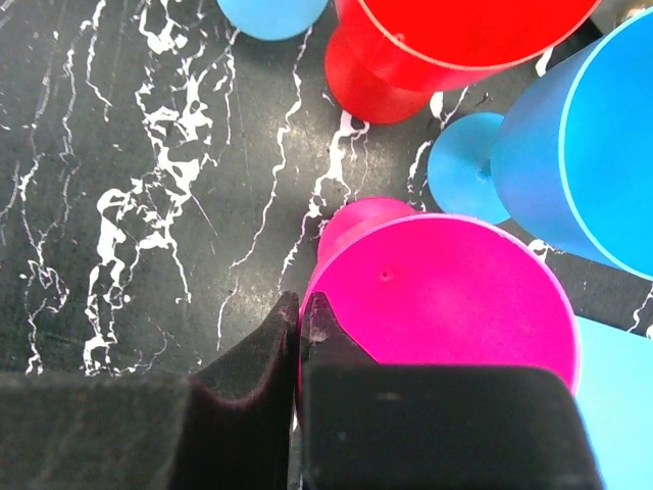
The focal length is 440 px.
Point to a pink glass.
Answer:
(443, 296)

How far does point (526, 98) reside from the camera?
169 mm

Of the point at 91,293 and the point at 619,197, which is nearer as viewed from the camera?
the point at 619,197

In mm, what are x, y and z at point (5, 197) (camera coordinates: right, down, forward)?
(-215, -32, 292)

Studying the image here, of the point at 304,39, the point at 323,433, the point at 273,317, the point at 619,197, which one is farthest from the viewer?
the point at 304,39

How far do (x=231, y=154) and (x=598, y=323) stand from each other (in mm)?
278

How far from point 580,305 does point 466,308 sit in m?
0.181

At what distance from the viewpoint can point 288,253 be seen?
0.301 meters

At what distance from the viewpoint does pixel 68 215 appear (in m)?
0.295

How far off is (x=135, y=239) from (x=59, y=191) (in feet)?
0.191

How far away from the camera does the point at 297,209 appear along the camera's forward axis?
0.297m

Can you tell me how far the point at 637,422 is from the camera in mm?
314

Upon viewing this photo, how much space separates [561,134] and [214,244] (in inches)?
8.84

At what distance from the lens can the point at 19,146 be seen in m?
0.288

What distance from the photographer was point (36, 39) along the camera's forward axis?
279 millimetres

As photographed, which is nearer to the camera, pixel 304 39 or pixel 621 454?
pixel 304 39

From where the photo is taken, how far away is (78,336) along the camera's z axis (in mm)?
306

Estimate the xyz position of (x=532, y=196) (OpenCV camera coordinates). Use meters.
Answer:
(0.075, -0.018, 0.162)
